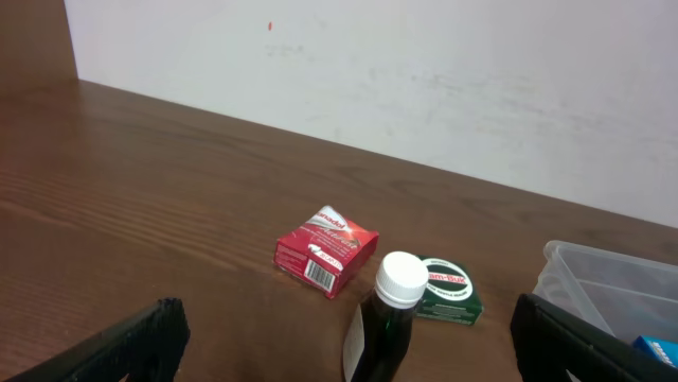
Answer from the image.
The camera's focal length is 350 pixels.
[request] Suppose the bottle located at (379, 330) were placed in the green packet located at (450, 302)'s spot. Would it appear larger in the camera image than it does now?
[reply] no
[request] Would a person facing the camera need to reach to their left to get the green packet located at (450, 302)?
[reply] yes
[request] If they were matching objects, which would take up more pixels in this wrist-camera shot, the bottle located at (379, 330) or the green packet located at (450, 302)?
[reply] the bottle
